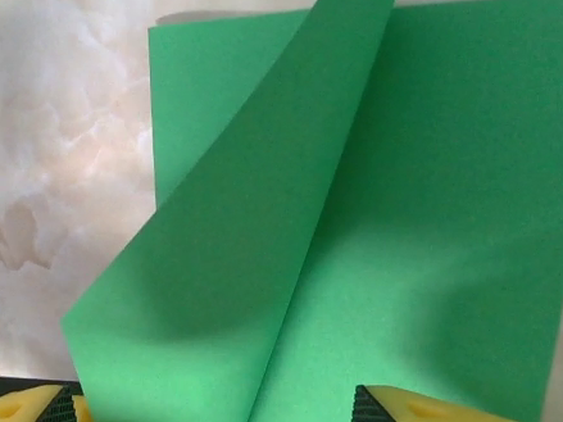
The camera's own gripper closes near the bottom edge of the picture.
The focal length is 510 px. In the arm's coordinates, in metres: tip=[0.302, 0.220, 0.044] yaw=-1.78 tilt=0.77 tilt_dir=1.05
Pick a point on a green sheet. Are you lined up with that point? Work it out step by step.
Green sheet: pixel (435, 264)
Spot straight below the gripper: (314, 345)
Offset right in the picture ≈ 0.025 m
Offset up in the picture ≈ 0.026 m
Picture right, in the arm's axes = (cos(yaw), sin(yaw)) = (cos(-1.78), sin(-1.78)) = (-0.208, -0.978)
Picture up, in the arm's axes = (-sin(yaw), cos(yaw)) = (0.978, -0.208)
Move = offset right * picture right + offset up * picture up = 0.025 * (-0.208, -0.978) + 0.026 * (0.978, -0.208) = (0.020, -0.030) m
Goal = tip + move = (0.302, 0.220) + (0.020, -0.030) = (0.322, 0.190) m
Distance to move = sqrt(0.020^2 + (-0.030)^2) = 0.036 m
Lined up (within 0.02 m)? 0.036 >= 0.02, so no
